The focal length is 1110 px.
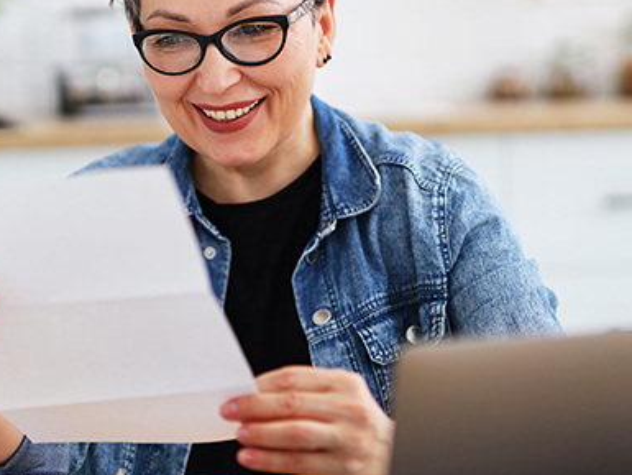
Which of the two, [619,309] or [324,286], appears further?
[619,309]

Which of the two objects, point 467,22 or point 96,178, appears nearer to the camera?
point 96,178

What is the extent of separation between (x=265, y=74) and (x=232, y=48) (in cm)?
5

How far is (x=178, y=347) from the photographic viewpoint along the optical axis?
0.78m

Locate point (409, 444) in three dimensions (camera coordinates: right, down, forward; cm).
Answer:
(5, 11, 61)

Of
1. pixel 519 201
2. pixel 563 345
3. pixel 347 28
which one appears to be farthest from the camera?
pixel 347 28

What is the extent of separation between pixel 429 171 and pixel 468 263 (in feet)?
0.42

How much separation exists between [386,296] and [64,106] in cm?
158

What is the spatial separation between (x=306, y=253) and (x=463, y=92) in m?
1.94

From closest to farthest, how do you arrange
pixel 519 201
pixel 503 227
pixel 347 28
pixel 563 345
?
1. pixel 563 345
2. pixel 503 227
3. pixel 519 201
4. pixel 347 28

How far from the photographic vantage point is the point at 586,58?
3090 mm

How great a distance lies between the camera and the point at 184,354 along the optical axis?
2.56ft

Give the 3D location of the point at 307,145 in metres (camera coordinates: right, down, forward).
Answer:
(-0.01, -0.11, 1.34)

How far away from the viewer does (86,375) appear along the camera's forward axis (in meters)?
0.82

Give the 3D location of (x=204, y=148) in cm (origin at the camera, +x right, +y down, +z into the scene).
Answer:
(-12, -10, 122)

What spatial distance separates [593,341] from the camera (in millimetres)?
617

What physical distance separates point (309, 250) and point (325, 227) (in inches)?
1.3

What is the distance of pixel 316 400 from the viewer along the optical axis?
793mm

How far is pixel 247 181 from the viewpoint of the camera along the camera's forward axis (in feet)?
4.37

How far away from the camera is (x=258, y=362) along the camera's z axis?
1.26 m

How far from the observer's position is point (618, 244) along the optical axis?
101 inches

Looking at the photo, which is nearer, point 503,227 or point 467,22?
point 503,227

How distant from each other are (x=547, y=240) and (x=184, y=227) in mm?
1925
